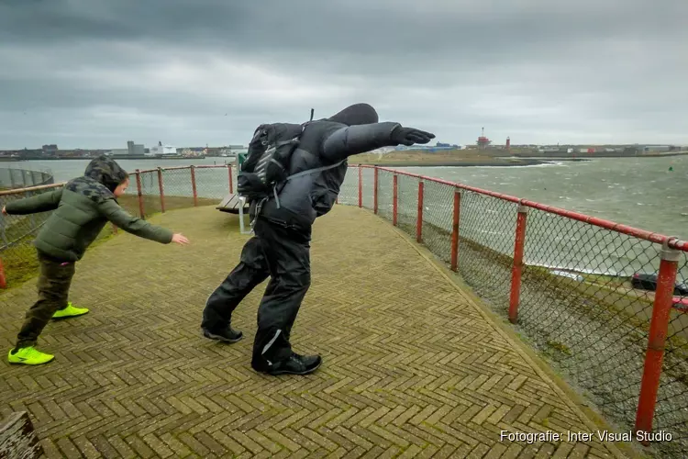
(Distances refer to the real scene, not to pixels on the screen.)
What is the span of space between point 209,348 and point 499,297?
346cm

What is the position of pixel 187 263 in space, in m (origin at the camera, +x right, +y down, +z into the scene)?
(-2.43, 0.53, 6.47)

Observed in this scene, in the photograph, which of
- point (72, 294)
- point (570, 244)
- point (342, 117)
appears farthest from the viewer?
point (570, 244)

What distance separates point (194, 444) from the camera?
2555 mm

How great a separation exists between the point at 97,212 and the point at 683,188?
76.6m

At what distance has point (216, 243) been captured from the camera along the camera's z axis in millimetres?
7867

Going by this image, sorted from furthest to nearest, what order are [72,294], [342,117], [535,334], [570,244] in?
[570,244]
[72,294]
[535,334]
[342,117]

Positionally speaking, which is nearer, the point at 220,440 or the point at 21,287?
the point at 220,440

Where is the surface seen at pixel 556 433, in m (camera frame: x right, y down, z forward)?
(1.36, 1.31, 2.67)

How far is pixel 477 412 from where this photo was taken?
2.86 meters

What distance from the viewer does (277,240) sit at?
3.12m

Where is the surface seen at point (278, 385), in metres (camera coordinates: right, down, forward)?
(-0.50, 1.19, 3.18)

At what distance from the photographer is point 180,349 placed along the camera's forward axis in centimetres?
372

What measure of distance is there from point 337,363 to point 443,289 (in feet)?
7.39

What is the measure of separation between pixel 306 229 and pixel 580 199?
4550cm

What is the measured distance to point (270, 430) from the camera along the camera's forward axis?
2678 millimetres

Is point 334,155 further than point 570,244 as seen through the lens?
No

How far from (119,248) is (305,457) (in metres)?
6.39

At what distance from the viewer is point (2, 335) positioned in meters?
3.97

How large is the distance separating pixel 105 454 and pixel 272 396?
1.07 m

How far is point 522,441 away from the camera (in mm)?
2604

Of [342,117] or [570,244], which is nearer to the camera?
[342,117]

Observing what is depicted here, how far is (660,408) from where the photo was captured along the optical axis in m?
3.09
